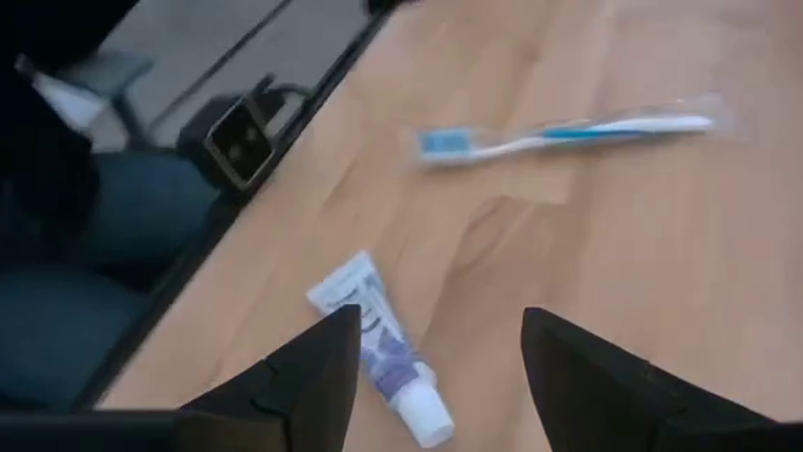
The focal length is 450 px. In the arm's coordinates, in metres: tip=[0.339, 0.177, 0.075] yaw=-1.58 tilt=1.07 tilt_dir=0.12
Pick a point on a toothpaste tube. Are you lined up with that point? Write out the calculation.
Toothpaste tube: pixel (401, 373)
Spot straight below the gripper: (488, 434)
Error right in the image ≈ -0.029 m
Error up in the image ≈ 0.018 m
Image right, in the arm's axes = (cos(yaw), sin(yaw)) = (cos(-1.58), sin(-1.58)) = (-0.009, -1.000)
Image up, in the arm's axes = (-sin(yaw), cos(yaw)) = (1.000, -0.009)
Move = error right × image right + error up × image up = -0.029 × (-0.009, -1.000) + 0.018 × (1.000, -0.009) = (0.018, 0.029) m
Goal = tip + move = (0.339, 0.177) + (0.018, 0.029) = (0.357, 0.206) m
Distance to move = √(0.018² + 0.029²) = 0.034 m
Lined up (within 0.02 m)? 0.034 ≥ 0.02, so no
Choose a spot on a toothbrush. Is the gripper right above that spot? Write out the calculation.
Toothbrush: pixel (449, 147)
Spot straight below the gripper: (488, 434)
Error right in the image ≈ -0.003 m
Error up in the image ≈ 0.156 m
Image right, in the arm's axes = (cos(yaw), sin(yaw)) = (cos(-1.58), sin(-1.58)) = (-0.009, -1.000)
Image up, in the arm's axes = (-sin(yaw), cos(yaw)) = (1.000, -0.009)
Move = error right × image right + error up × image up = -0.003 × (-0.009, -1.000) + 0.156 × (1.000, -0.009) = (0.156, 0.002) m
Goal = tip + move = (0.339, 0.177) + (0.156, 0.002) = (0.495, 0.179) m
Distance to move = √(0.156² + 0.002²) = 0.156 m
Lined up (within 0.02 m)? 0.156 ≥ 0.02, so no
